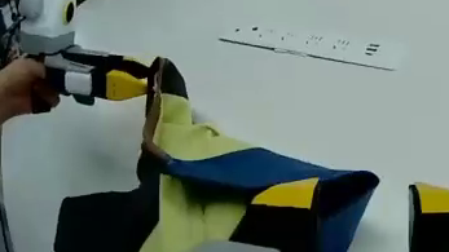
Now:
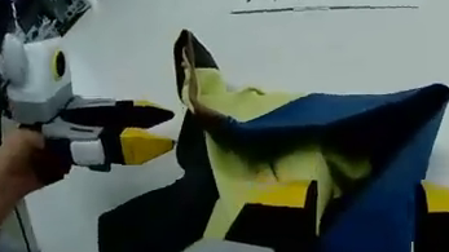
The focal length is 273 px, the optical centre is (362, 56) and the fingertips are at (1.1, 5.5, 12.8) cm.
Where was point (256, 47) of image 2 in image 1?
[231, 80]
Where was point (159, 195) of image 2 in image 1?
[116, 198]
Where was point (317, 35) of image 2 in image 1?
[289, 81]
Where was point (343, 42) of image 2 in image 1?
[310, 93]
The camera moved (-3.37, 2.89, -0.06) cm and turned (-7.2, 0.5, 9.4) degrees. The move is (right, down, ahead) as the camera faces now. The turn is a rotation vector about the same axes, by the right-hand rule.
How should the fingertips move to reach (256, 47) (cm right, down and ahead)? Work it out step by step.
Same point in image 1: (231, 80)
Lens distortion: too large to triangulate
Estimated depth ≈ 32.2 cm
Right of the camera ≈ -13.2 cm
Down from the camera ≈ -1.2 cm
Offset = (right, down, depth) − fingertips = (-13.2, -1.2, 32.2) − (1.1, 5.5, 12.8) = (-14.3, -6.7, 19.4) cm
Would closing now pinch that exact spot? no
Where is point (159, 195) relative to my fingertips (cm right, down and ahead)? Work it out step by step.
Same point in image 1: (116, 198)
Lens distortion: too large to triangulate
Estimated depth ≈ 17.5 cm
Right of the camera ≈ -18.7 cm
Down from the camera ≈ 12.8 cm
Offset = (right, down, depth) − fingertips = (-18.7, 12.8, 17.5) − (1.1, 5.5, 12.8) = (-19.8, 7.3, 4.7) cm
Would closing now pinch that exact spot? no
